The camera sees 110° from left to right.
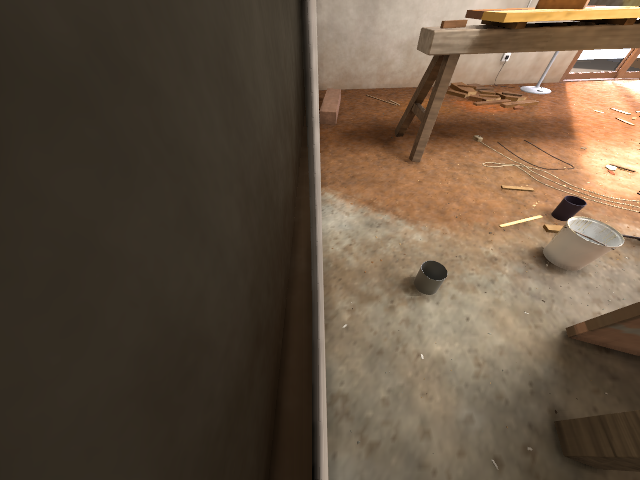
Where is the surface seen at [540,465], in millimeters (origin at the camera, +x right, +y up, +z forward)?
(595, -608, 611)

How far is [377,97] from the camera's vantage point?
2.858 meters

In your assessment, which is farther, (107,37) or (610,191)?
(610,191)

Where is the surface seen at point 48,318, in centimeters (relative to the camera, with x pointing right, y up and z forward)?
(-15.8, -4.6, 13.2)

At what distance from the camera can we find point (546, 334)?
2.767ft

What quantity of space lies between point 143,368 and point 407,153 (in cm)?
201.5

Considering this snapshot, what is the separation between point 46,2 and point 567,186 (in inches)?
87.52

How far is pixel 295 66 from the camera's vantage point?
1.619 metres

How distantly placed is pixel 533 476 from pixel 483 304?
1.644ft

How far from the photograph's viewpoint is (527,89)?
285.1cm

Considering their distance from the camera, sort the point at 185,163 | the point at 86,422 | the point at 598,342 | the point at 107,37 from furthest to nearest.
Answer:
the point at 598,342
the point at 185,163
the point at 107,37
the point at 86,422

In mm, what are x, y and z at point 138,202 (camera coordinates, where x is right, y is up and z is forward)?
(-159, 33, 199)

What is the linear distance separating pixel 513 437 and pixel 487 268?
630 millimetres

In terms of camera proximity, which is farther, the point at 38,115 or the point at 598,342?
the point at 598,342

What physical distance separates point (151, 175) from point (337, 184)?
140.5cm

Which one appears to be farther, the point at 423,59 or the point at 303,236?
the point at 423,59

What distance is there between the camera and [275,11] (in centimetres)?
88.6

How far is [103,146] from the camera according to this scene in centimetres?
16.8

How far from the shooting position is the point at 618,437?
51.0cm

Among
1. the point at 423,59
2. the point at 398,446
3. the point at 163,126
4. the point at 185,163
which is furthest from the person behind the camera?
the point at 423,59

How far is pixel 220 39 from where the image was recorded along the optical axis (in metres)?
0.376

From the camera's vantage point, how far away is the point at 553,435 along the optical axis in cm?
65.1

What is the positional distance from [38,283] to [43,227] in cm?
3.2
